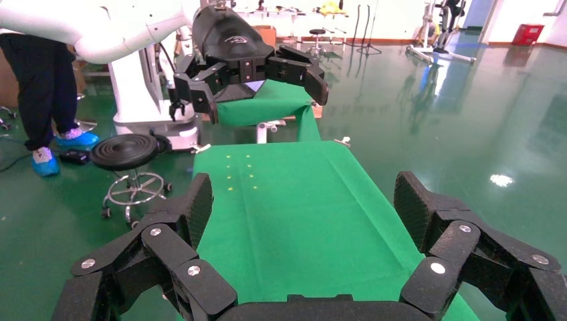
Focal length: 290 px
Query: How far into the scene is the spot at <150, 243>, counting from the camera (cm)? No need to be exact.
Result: 9
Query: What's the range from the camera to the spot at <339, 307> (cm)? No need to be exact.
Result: 7
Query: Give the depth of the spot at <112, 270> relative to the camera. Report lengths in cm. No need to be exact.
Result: 9
